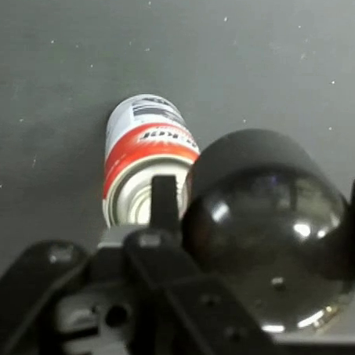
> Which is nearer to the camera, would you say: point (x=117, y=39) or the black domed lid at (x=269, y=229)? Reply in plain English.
Going with the black domed lid at (x=269, y=229).
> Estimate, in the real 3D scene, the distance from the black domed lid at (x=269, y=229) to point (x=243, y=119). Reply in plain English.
It's about 246 mm.
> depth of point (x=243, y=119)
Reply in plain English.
Its depth is about 390 mm.
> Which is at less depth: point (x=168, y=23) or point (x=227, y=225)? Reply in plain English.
It's point (x=227, y=225).
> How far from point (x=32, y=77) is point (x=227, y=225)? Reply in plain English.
Estimated: 251 mm.
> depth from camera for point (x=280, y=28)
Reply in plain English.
373 mm.
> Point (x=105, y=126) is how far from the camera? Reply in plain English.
Roughly 382 mm from the viewpoint.
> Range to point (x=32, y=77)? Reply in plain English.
366 mm or so.
